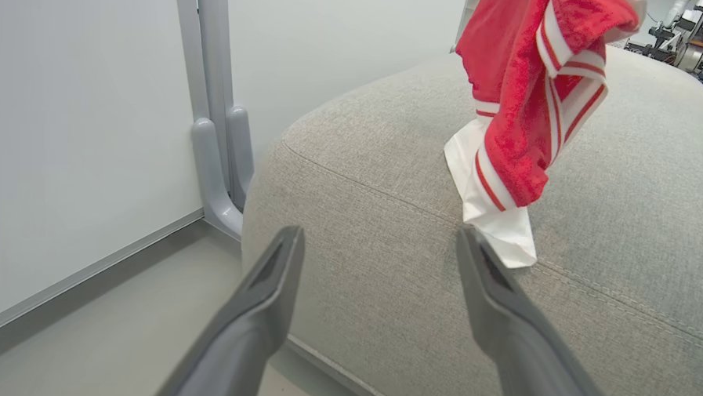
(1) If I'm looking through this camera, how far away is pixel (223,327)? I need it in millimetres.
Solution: 76 mm
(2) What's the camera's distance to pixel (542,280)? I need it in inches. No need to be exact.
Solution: 11 in
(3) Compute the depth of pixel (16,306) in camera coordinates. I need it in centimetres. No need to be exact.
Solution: 50 cm
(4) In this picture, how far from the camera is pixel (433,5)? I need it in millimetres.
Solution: 1097 mm
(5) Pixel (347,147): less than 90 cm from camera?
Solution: yes
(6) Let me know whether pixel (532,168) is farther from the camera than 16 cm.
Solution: yes
